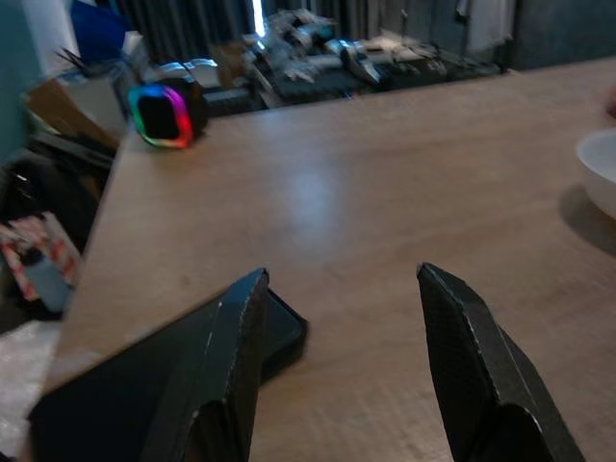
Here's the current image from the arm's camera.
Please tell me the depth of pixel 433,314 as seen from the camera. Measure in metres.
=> 0.095 metres.
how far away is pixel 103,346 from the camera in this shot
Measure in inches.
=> 9.8 inches.
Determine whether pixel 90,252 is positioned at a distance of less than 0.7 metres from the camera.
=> Yes.
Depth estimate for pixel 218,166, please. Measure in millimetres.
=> 462 millimetres.
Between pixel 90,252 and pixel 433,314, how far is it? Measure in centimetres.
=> 33.2 centimetres.
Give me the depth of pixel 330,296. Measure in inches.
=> 10.4 inches.
